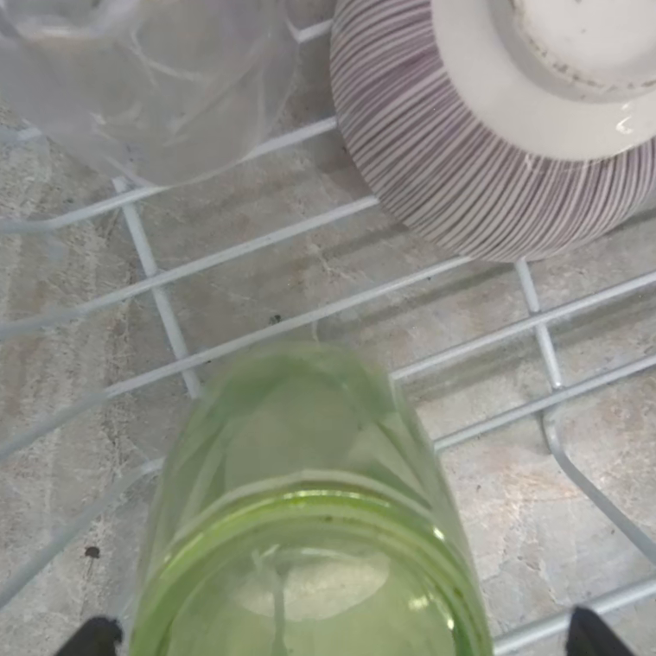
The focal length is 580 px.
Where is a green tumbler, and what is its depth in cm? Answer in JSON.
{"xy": [311, 645], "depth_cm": 9.9}
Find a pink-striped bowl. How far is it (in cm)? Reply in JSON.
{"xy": [495, 202], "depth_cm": 14.9}
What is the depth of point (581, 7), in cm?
12.5
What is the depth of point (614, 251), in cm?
21.2
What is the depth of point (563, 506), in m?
0.218
